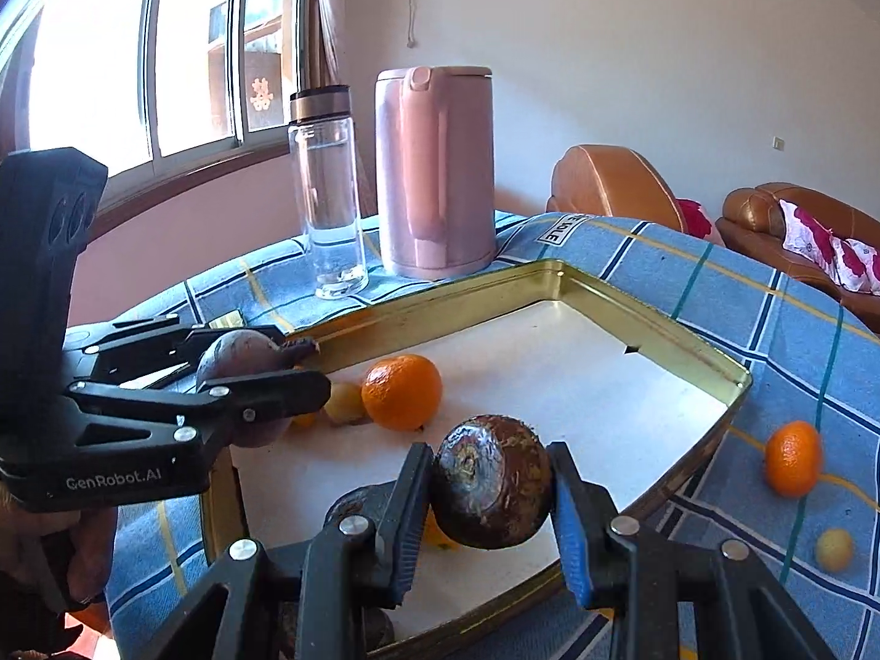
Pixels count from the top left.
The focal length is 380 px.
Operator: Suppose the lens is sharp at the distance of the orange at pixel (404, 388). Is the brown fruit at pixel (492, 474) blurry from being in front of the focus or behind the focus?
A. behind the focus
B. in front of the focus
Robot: B. in front of the focus
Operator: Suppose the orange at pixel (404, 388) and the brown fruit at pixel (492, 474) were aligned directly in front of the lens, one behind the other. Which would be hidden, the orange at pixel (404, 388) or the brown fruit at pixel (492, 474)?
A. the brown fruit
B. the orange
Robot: B. the orange
